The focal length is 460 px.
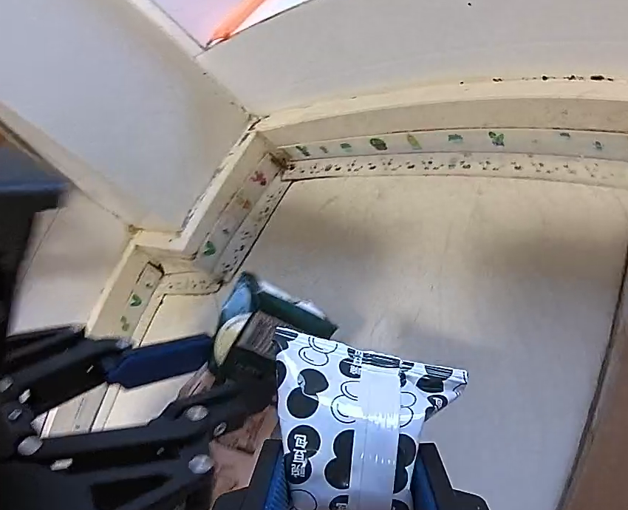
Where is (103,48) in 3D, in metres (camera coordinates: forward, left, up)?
(0.273, 0.143, 0.149)

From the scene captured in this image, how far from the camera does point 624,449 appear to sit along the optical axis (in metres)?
0.127

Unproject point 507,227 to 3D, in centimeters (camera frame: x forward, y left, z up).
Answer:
(23.6, -10.4, 1.8)

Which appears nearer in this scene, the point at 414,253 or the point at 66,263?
the point at 414,253

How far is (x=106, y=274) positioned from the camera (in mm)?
382

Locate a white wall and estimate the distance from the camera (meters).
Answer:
(402, 32), 0.219 meters

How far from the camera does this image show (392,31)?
22.2cm

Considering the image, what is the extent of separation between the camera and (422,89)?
0.247 metres

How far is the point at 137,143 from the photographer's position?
0.999 feet

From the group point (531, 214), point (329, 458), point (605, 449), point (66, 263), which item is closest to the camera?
point (329, 458)

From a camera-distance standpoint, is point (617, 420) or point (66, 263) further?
point (66, 263)

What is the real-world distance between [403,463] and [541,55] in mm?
191

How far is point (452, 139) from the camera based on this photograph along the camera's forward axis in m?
0.257

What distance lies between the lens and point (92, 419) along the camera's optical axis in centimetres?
35.2

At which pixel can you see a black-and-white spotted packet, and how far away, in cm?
[357, 423], 10.8 cm

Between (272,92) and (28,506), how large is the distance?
0.923ft

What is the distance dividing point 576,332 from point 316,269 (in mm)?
168

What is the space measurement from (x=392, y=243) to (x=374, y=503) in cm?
19.0

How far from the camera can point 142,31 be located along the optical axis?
290 millimetres
